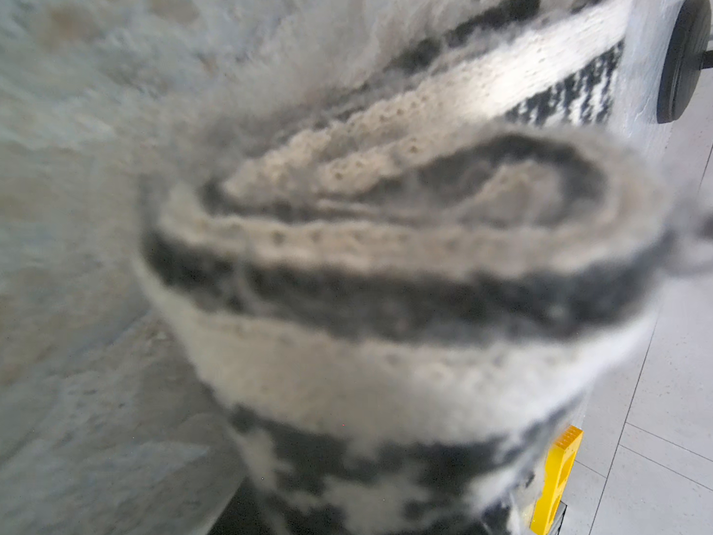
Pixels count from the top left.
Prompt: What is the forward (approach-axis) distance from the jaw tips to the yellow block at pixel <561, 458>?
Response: Approx. 6.9 inches.

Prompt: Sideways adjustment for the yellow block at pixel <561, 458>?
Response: Maybe 9.6 inches to the right.

